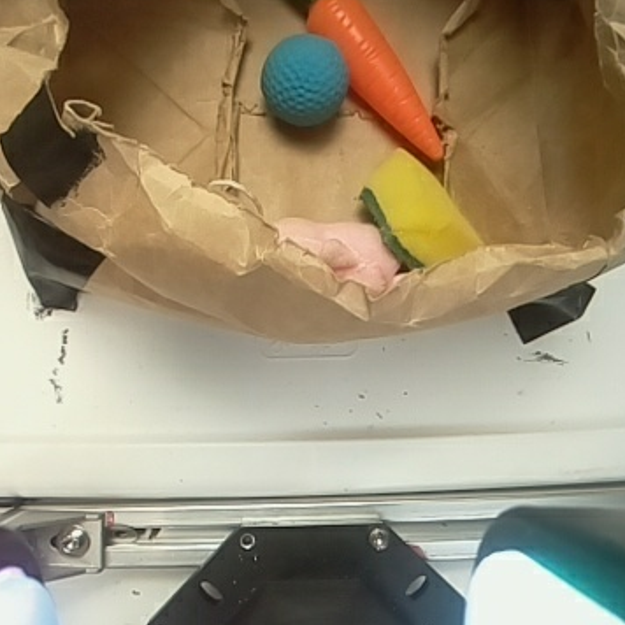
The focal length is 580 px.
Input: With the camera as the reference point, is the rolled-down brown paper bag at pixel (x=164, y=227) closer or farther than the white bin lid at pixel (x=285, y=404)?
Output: closer
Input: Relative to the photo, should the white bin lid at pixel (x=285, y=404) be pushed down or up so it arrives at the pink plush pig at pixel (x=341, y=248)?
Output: up
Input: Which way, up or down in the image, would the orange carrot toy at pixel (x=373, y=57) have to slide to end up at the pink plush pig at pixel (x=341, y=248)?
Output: down
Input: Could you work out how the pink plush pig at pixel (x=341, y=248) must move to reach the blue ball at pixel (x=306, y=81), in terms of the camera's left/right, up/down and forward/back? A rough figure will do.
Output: left by 1 cm, up by 8 cm, forward by 1 cm
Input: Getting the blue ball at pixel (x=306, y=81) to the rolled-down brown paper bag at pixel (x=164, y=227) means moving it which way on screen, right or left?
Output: left
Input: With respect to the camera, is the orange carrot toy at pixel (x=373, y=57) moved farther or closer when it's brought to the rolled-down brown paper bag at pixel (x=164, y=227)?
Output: closer
